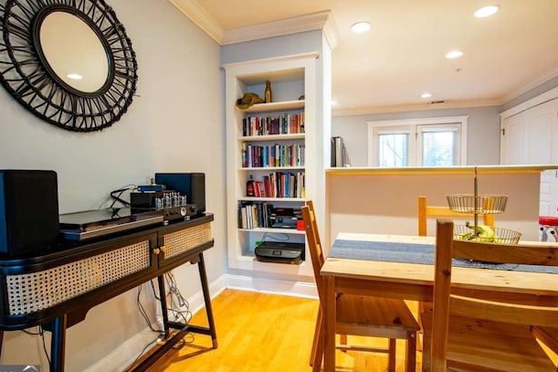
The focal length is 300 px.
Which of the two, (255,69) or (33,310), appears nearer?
(33,310)

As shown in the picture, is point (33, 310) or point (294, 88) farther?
point (294, 88)

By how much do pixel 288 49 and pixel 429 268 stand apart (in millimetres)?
2026

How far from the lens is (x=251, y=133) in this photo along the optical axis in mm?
2694

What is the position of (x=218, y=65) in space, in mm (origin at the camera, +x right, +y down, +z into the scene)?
(-531, -1060, 2608)

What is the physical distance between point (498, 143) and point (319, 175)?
4511 millimetres

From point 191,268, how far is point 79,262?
132cm

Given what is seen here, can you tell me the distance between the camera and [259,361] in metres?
1.65

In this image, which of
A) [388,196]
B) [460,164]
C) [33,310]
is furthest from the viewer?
[460,164]

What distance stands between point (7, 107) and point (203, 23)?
160cm

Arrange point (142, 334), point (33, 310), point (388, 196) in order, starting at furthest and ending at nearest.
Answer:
1. point (388, 196)
2. point (142, 334)
3. point (33, 310)

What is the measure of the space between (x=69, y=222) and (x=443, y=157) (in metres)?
5.97

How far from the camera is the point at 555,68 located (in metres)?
3.59

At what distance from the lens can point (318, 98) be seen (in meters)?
2.42

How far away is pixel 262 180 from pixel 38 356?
6.39 feet

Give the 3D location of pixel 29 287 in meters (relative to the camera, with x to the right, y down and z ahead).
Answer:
(-0.69, 0.28, 0.81)

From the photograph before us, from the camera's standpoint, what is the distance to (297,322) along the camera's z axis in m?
2.08

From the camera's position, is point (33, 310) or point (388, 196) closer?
point (33, 310)

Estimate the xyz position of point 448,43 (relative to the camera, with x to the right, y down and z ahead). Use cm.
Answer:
(165, -138, 290)

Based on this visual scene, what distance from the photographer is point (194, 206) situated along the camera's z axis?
5.28 feet

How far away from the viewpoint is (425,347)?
1.13m

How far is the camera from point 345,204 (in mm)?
2517

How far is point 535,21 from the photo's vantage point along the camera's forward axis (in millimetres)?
2488
